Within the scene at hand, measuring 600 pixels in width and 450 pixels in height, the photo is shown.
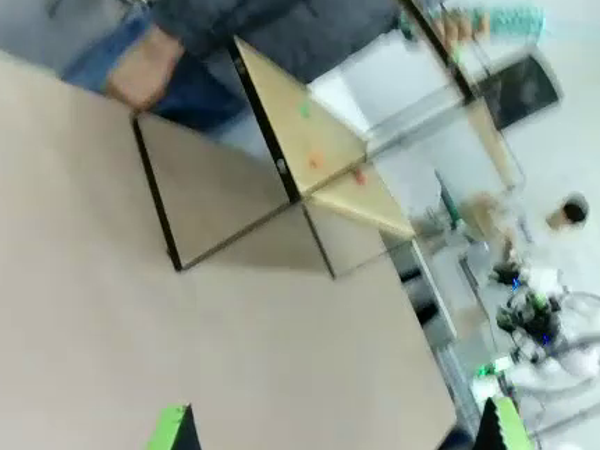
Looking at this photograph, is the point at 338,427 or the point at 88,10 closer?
the point at 338,427

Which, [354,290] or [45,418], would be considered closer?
[45,418]

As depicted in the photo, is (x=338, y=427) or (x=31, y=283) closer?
(x=31, y=283)

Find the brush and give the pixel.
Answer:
(500, 25)

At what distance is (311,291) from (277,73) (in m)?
0.334

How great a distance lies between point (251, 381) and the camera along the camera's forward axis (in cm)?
52.5

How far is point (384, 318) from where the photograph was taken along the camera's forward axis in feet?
3.251

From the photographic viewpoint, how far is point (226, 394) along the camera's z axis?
0.479m

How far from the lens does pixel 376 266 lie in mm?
1089

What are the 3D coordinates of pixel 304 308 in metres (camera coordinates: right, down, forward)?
(0.006, 0.119, 0.715)

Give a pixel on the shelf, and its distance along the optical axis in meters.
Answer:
(309, 158), 0.527 meters

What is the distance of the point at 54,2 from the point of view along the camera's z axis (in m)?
1.825

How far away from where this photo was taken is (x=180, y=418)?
0.414 ft

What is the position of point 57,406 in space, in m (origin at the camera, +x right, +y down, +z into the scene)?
(-0.173, 0.126, 0.315)

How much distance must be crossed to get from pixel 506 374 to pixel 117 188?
207.6 cm

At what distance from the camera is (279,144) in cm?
47.1

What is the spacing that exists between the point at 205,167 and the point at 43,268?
1.101 ft

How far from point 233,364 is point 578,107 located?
385.9 cm

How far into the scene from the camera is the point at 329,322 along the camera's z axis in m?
0.762
